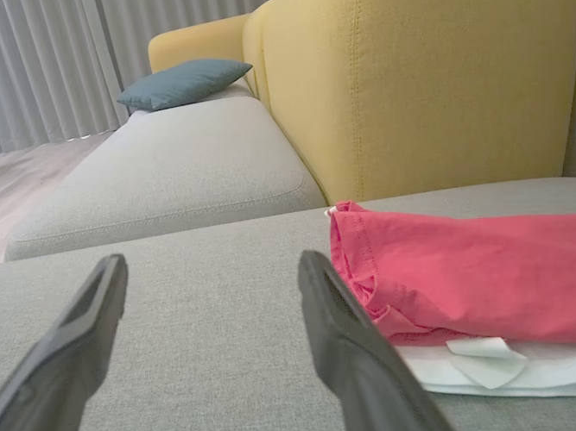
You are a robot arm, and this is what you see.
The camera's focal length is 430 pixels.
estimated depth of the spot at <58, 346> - 7.1 centimeters.
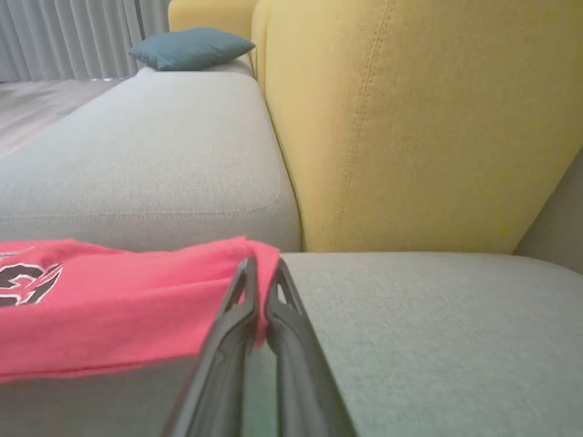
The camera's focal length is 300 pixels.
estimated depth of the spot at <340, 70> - 33.7 centimeters.
